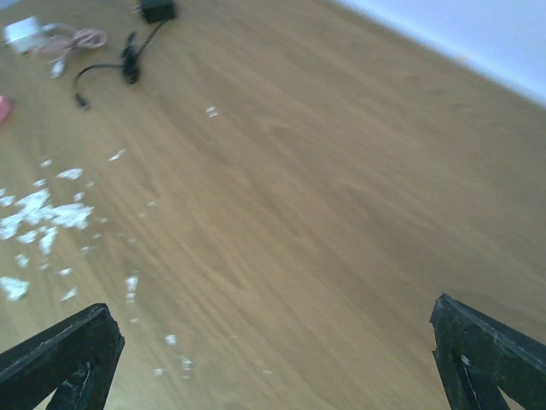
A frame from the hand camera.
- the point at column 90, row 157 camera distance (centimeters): 38.5
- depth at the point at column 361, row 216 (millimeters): 319
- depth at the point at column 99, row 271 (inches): 12.5
